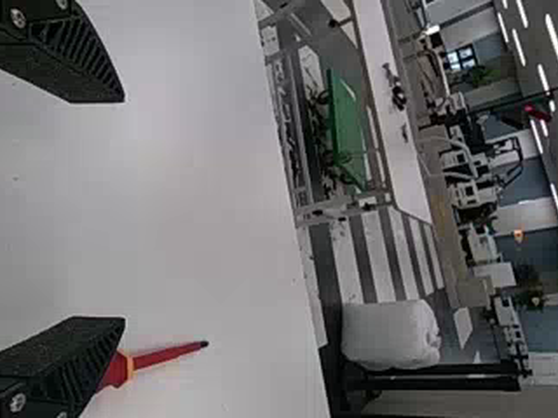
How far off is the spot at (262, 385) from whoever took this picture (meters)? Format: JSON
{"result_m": 0.43}
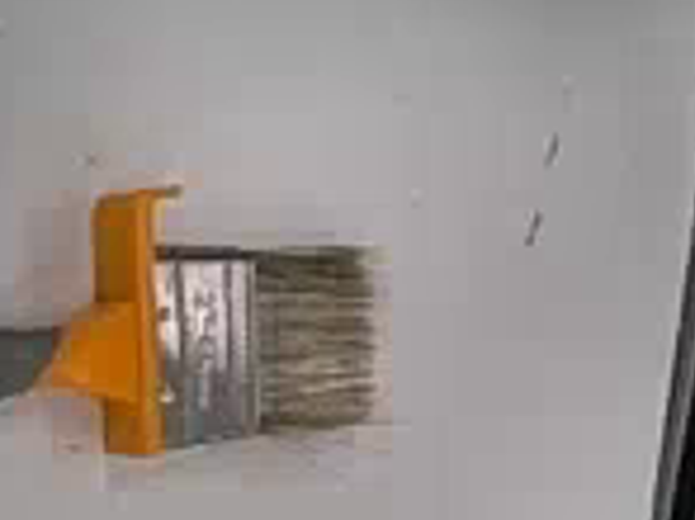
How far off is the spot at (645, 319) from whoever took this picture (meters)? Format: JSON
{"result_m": 0.49}
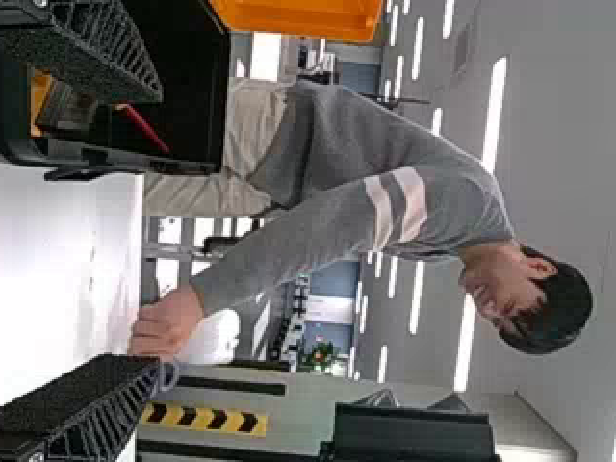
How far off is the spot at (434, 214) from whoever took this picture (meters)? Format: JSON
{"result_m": 0.82}
